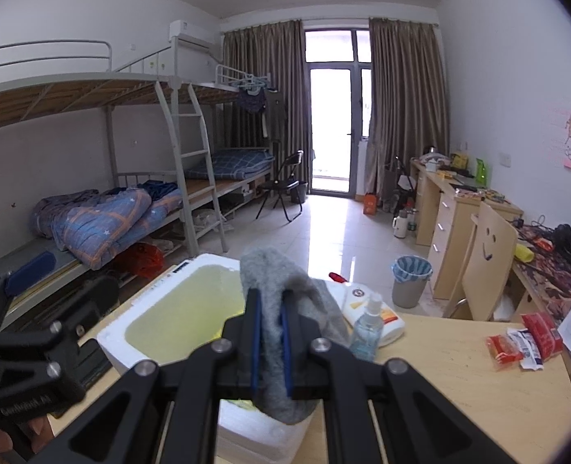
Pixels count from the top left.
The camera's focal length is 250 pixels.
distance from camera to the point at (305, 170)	359 cm.
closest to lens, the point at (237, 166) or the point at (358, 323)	The point at (358, 323).
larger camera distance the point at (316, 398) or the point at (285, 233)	The point at (285, 233).
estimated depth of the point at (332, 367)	7 cm.
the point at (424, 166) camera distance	230 cm.
